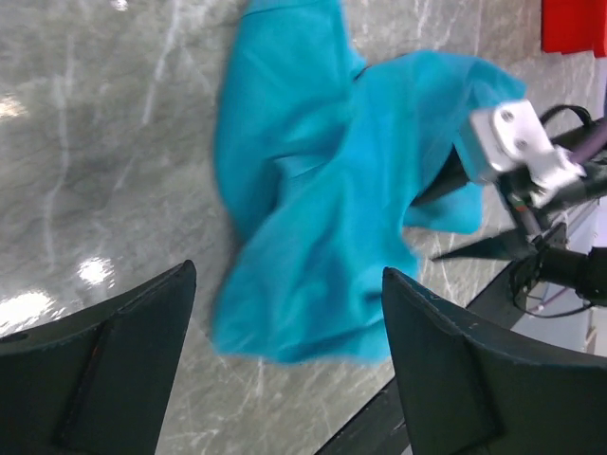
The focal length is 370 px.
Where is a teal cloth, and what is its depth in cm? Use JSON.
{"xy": [329, 144], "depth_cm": 27.7}
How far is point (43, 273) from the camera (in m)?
0.215
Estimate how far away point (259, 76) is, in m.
0.245
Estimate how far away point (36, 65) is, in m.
0.195
